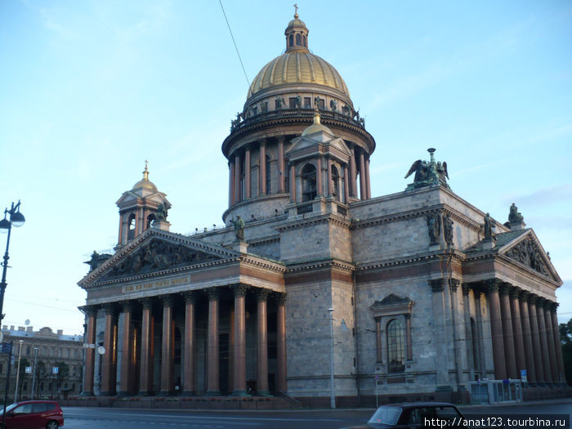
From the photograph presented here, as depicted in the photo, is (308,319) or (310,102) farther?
(310,102)

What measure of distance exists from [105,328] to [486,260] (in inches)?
1422

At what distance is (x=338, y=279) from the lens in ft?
167

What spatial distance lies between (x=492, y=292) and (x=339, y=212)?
1403 centimetres

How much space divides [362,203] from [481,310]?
13.4 metres

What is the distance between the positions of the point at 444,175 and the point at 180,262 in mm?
24114

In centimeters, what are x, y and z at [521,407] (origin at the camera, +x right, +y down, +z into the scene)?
(1486, 1215, 3947)

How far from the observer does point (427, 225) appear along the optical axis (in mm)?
49750

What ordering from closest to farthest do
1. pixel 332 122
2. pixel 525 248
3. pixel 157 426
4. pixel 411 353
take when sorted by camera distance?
1. pixel 157 426
2. pixel 411 353
3. pixel 525 248
4. pixel 332 122

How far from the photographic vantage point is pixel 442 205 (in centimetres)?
4903

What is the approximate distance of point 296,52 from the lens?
76.9 meters

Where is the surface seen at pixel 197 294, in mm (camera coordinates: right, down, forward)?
(-7367, 6654, 52031)

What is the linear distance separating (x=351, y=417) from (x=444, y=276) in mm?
16997

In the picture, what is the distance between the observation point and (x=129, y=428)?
1145 inches

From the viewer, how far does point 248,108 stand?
246ft

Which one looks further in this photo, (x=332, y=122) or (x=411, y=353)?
(x=332, y=122)

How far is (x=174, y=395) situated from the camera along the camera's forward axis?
170 ft

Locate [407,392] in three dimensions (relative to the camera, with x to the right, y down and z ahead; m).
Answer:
(9.16, 13.44, 47.25)

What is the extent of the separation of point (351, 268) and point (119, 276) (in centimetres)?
2128

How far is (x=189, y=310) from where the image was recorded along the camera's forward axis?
169 feet

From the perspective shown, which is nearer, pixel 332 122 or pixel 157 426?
pixel 157 426

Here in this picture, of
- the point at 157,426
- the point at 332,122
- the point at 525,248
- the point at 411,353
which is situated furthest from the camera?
the point at 332,122

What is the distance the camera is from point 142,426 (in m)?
30.8
